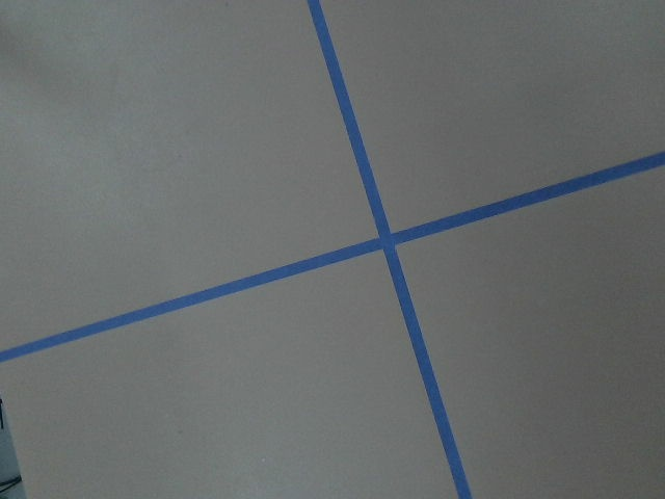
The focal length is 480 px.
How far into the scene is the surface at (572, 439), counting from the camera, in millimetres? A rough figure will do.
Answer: 373 mm
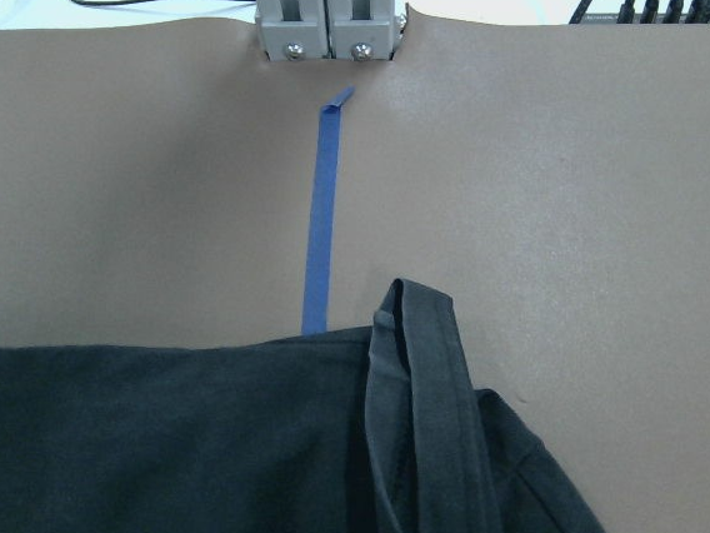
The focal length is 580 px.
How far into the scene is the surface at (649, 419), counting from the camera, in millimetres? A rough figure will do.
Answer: 208 mm
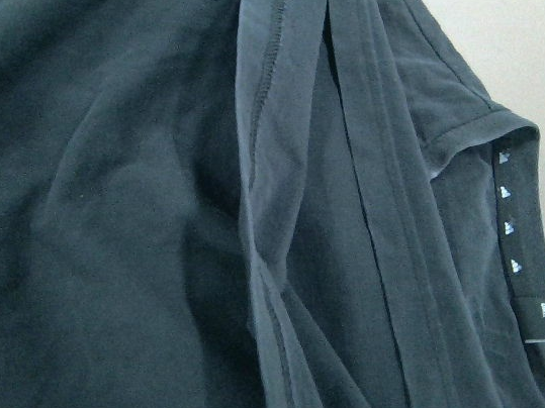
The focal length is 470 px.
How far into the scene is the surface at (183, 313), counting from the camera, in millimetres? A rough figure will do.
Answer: 194 mm
